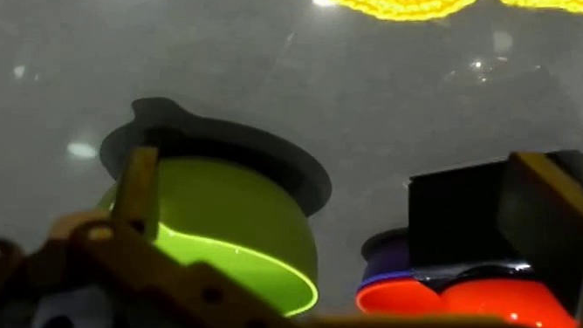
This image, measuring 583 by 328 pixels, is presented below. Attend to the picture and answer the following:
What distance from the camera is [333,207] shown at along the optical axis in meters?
0.563

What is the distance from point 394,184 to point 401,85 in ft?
0.419

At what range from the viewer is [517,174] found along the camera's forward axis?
0.162 metres

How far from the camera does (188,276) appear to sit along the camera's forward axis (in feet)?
0.318

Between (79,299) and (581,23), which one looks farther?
(581,23)

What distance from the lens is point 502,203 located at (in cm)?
17.1

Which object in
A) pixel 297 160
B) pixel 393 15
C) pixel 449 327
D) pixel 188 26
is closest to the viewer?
pixel 449 327

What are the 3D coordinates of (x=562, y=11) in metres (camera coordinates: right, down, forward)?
(0.137, -0.079, 0.341)

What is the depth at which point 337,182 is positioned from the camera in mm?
525

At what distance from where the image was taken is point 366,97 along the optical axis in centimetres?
42.3

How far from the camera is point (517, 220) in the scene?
0.533 feet

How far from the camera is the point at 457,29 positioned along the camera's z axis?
1.178 ft

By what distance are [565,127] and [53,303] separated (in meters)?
0.390

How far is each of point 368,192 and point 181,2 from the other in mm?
246

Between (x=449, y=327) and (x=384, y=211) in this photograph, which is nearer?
(x=449, y=327)

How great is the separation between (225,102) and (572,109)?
0.218 m

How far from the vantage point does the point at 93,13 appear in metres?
0.372

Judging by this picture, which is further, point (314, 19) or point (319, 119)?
point (319, 119)

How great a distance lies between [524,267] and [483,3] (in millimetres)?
186

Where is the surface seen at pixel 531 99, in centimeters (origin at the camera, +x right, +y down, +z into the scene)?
(14.5, -4.0, 40.9)

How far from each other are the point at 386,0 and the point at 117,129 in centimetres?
26.8

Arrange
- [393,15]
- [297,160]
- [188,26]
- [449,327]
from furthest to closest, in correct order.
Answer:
1. [297,160]
2. [188,26]
3. [393,15]
4. [449,327]

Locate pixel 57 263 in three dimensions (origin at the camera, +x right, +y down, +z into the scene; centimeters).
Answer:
(-4.2, 1.8, 11.2)
